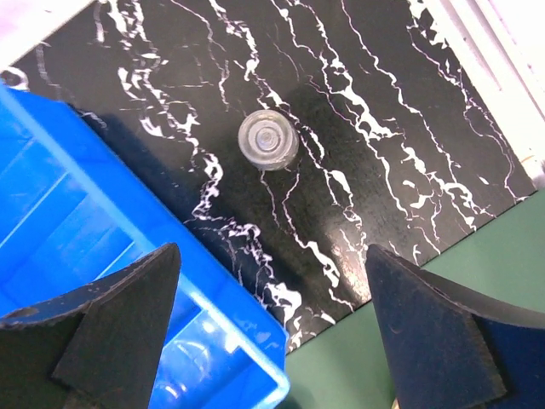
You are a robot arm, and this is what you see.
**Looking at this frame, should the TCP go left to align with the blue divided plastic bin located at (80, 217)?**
Yes.

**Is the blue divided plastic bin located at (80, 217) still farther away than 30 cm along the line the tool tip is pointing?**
No.

